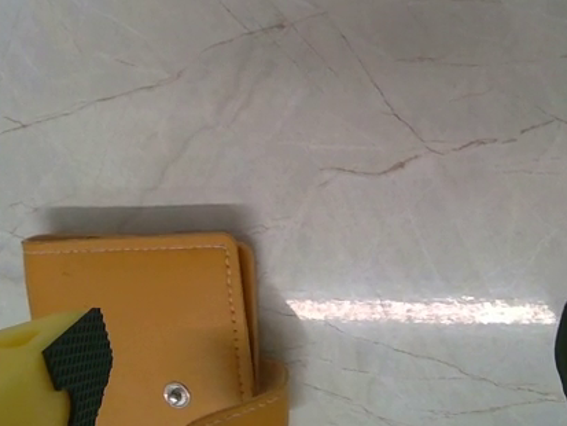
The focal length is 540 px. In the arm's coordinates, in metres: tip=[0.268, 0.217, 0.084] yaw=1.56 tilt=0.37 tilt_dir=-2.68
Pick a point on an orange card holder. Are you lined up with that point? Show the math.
Orange card holder: at (191, 393)
Where the gripper would land: (374, 218)
Gap right in the image ≈ -0.057 m
Gap up in the image ≈ -0.058 m
Image right, in the arm's axes = (cos(yaw), sin(yaw)) = (cos(1.56), sin(1.56)) = (0.011, 1.000)
Image up, in the arm's axes = (-sin(yaw), cos(yaw)) = (-1.000, 0.011)
Move = gap right × image right + gap up × image up = -0.057 × (0.011, 1.000) + (-0.058) × (-1.000, 0.011) = (0.057, -0.058) m
New position = tip + move = (0.268, 0.217) + (0.057, -0.058) = (0.325, 0.159) m
Distance to move = √(0.057² + (-0.058)²) = 0.081 m
Lined up (within 0.02 m)? 0.081 ≥ 0.02, so no
